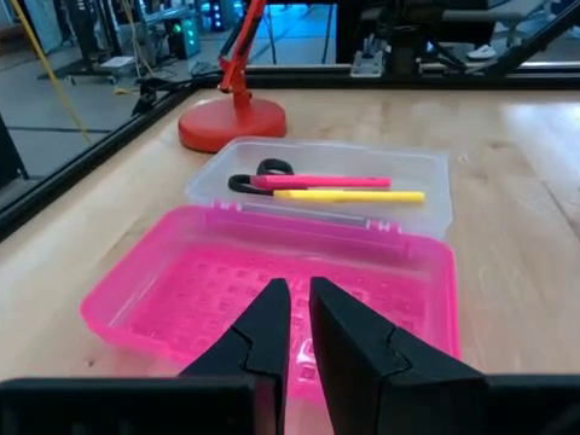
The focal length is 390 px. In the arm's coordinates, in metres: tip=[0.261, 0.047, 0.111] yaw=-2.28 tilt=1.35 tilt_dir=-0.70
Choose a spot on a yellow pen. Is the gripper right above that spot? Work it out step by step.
Yellow pen: at (353, 195)
Where the gripper would land: below the image
Offset right in the image ≈ 0.072 m
Offset up in the image ≈ 0.248 m
Image right, in the arm's axes = (cos(yaw), sin(yaw)) = (cos(-2.28), sin(-2.28)) = (-0.651, -0.759)
Image up, in the arm's axes = (-sin(yaw), cos(yaw)) = (0.759, -0.651)
Move = offset right × image right + offset up × image up = 0.072 × (-0.651, -0.759) + 0.248 × (0.759, -0.651) = (0.141, -0.216) m
New position = tip + move = (0.261, 0.047) + (0.141, -0.216) = (0.402, -0.169) m
Length of the move = √(0.141² + (-0.216)²) = 0.258 m
Lined up (within 0.02 m)? 0.258 ≥ 0.02, so no
